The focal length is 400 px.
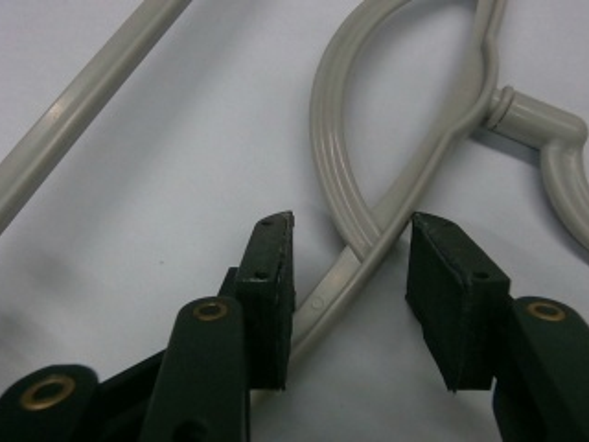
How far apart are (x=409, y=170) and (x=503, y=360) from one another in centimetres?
4.9

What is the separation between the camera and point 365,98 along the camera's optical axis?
131mm

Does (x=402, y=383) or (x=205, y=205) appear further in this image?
(x=205, y=205)

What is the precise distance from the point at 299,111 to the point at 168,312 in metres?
0.073

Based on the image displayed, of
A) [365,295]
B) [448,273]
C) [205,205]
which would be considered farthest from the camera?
[205,205]

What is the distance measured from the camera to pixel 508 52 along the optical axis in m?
0.133

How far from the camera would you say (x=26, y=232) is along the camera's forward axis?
4.82 inches

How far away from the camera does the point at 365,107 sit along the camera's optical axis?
130 millimetres

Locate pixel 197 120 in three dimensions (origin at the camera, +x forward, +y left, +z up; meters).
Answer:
(0.133, 0.031, 0.033)

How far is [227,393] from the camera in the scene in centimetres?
5.0

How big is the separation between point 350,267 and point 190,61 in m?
0.097

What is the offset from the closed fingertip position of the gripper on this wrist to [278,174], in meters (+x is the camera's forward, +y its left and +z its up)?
(0.011, 0.020, 0.021)

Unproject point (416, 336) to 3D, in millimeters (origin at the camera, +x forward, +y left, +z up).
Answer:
(101, -32, -30)

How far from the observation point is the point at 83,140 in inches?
5.24

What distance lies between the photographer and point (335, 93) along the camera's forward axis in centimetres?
10.5

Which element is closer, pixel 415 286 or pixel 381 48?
pixel 415 286

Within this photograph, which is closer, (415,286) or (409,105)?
(415,286)

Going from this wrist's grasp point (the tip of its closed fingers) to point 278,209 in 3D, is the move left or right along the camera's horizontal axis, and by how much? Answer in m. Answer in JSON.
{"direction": "left", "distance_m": 0.020}

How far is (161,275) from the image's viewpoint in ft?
0.374

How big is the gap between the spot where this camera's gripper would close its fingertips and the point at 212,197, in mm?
43

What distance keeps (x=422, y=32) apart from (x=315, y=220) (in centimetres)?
8.3

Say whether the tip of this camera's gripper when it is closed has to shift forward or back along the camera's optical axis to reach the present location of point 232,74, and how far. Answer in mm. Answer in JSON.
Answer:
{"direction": "forward", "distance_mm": 27}

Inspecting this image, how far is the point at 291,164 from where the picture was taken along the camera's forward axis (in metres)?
0.124

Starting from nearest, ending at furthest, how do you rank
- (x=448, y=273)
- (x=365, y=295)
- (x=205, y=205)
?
(x=448, y=273), (x=365, y=295), (x=205, y=205)

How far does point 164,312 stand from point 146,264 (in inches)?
0.60

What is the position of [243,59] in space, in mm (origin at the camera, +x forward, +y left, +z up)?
(141, 17, 56)

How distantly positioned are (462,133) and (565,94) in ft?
0.175
